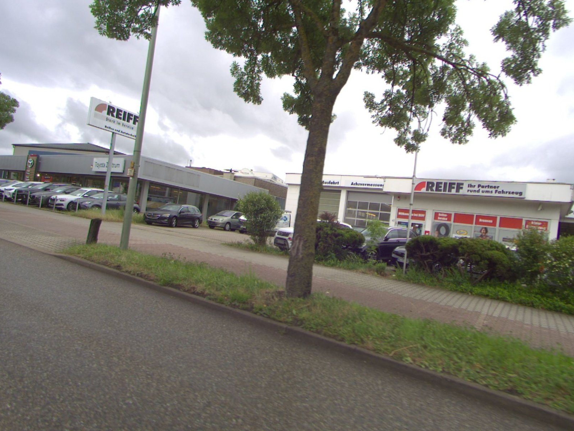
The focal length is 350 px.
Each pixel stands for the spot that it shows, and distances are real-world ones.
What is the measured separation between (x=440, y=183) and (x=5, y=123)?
76.4 feet

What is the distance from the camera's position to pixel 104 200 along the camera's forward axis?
20.9 metres

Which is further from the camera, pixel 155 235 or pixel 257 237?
pixel 155 235

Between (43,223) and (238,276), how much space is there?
11357mm

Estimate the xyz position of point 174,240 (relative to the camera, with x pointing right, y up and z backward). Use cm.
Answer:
(-436, -97, -1414)

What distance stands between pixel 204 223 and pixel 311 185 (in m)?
25.7

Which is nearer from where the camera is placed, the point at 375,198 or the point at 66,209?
the point at 66,209

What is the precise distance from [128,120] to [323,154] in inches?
759

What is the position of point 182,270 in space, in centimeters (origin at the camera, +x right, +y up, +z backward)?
(-203, -103, -702)

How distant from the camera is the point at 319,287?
26.1 feet

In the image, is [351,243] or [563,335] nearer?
[563,335]

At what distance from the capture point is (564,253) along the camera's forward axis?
28.0 ft

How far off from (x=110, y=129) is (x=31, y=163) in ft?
71.8

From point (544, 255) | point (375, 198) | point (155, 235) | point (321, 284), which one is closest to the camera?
point (321, 284)

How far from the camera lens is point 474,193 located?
18951mm

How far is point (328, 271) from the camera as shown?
10.9 m

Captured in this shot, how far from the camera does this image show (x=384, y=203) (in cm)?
2698

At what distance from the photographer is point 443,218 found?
2088cm

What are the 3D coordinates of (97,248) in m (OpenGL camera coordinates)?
(-4.72, -0.78, -9.15)

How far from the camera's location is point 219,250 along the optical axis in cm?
1264

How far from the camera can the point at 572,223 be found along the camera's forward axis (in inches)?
874

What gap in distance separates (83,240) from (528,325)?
38.4 feet

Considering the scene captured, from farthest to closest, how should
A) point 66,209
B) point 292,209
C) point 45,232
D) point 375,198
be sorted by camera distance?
point 292,209, point 375,198, point 66,209, point 45,232
